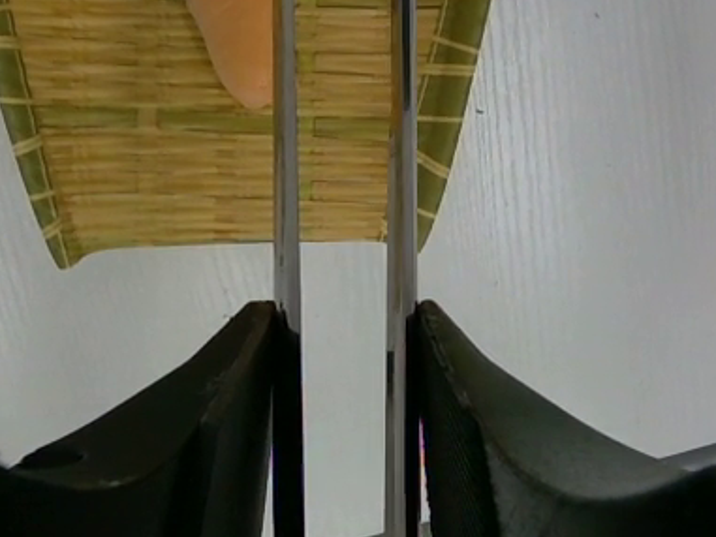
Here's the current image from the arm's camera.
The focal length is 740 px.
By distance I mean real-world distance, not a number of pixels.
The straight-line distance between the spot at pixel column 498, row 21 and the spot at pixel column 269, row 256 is 12.4 cm.
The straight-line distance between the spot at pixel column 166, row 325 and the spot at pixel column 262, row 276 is 4.2 cm.
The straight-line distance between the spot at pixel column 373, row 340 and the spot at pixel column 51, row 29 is 16.7 cm.
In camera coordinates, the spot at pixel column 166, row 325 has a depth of 28.4 cm.
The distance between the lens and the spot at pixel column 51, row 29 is 22.0 cm.
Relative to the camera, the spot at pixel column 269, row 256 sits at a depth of 28.3 cm.
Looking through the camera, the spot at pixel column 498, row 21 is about 27.0 cm away.
